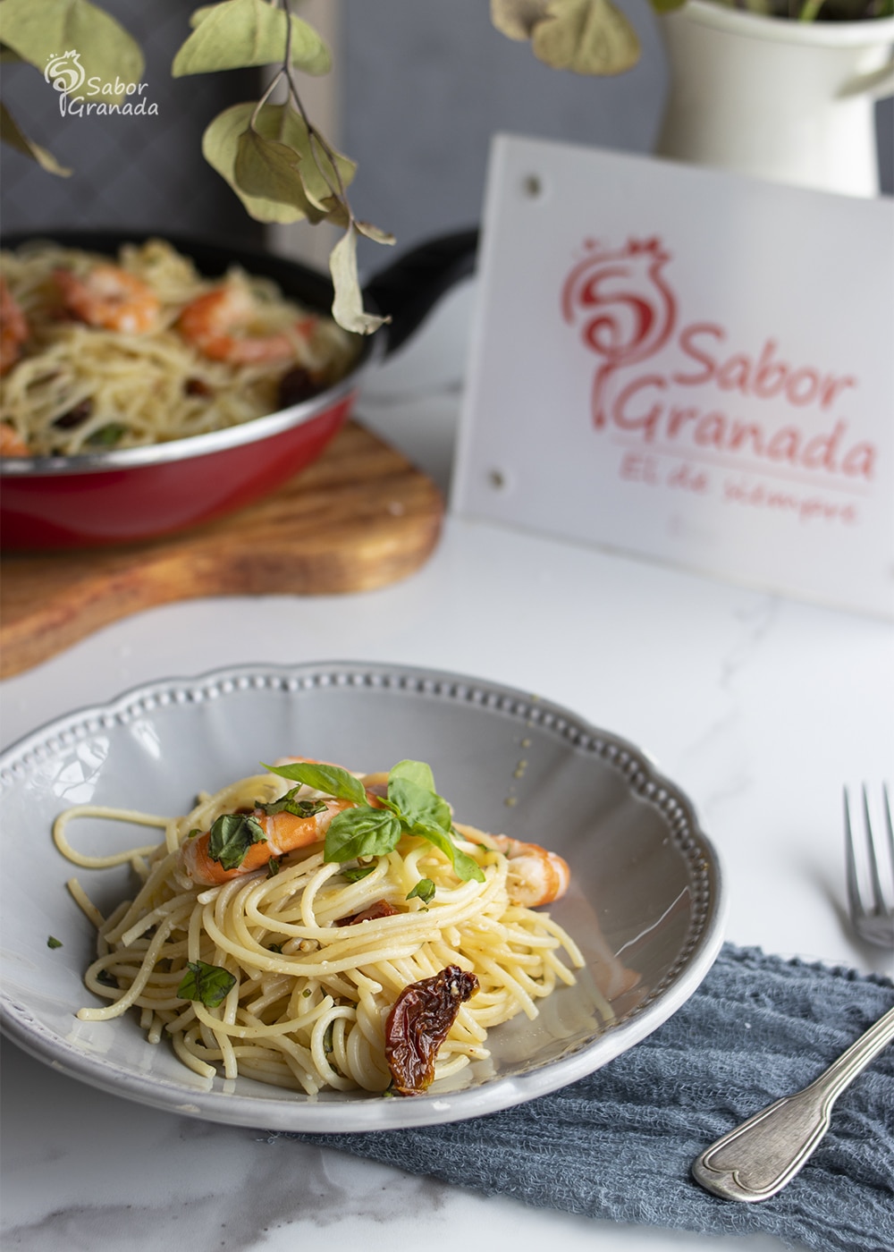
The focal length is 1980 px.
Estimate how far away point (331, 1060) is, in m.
0.61
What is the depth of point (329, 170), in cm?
60.1
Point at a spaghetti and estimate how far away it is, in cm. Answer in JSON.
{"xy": [317, 932], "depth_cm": 63.1}
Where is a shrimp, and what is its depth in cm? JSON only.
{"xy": [265, 849], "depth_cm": 63.8}
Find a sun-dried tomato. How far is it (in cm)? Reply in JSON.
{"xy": [424, 1026], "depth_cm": 60.6}
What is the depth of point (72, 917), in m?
0.67
